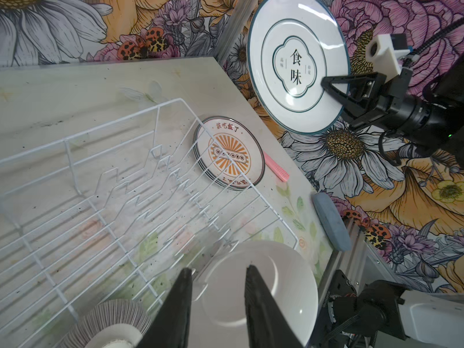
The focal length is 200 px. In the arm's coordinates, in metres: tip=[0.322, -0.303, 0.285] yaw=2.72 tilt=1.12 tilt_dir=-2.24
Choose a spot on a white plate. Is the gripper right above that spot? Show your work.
White plate: pixel (294, 285)
Where the gripper would land: (136, 302)
Error right in the picture ≈ 0.159 m
Error up in the picture ≈ 0.012 m
Picture right, in the arm's axes = (cos(yaw), sin(yaw)) = (cos(2.72), sin(2.72)) = (-0.912, 0.409)
Picture up, in the arm's axes = (-sin(yaw), cos(yaw)) = (-0.409, -0.912)
Move = error right × picture right + error up × picture up = 0.159 × (-0.912, 0.409) + 0.012 × (-0.409, -0.912) = (-0.150, 0.054) m
New position = tip + move = (0.322, -0.303) + (-0.150, 0.054) = (0.172, -0.249) m
Distance to move = √((-0.150)² + 0.054²) = 0.159 m
Lined up (within 0.02 m)? 0.159 ≥ 0.02, so no
